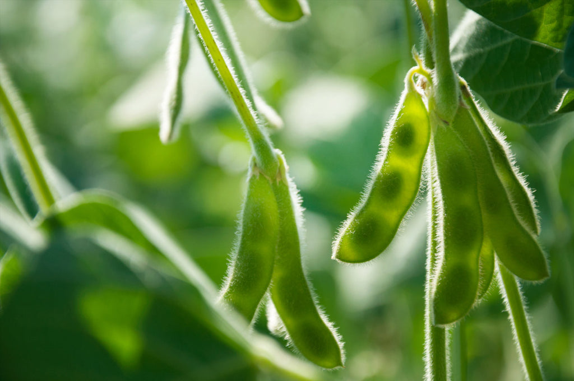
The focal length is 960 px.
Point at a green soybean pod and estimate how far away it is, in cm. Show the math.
Position in the image: (297, 287)
Edge pixels: (279, 154), (318, 364)
Apparent size = √((318 - 279)² + (364 - 154)²) = 214 px
Real size ≈ 5.1 cm
Distance from the camera = focal length · real size / apparent size = 960 · 5.1 / 214 = 22.9 cm
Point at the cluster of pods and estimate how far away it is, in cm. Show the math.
Position in the image: (457, 200)
Edge pixels: (406, 77), (486, 288)
Apparent size = √((486 - 406)² + (288 - 77)²) = 226 px
Real size ≈ 5.2 cm
Distance from the camera = focal length · real size / apparent size = 960 · 5.2 / 226 = 22.1 cm
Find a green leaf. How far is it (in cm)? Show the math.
Position in the image: (507, 70)
Edge pixels: (457, 29), (555, 115)
Apparent size = √((555 - 457)² + (115 - 29)²) = 130 px
Real size ≈ 3.4 cm
Distance from the camera = focal length · real size / apparent size = 960 · 3.4 / 130 = 25.1 cm
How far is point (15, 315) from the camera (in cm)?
20.1
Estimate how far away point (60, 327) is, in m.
0.204
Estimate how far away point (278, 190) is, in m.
0.233
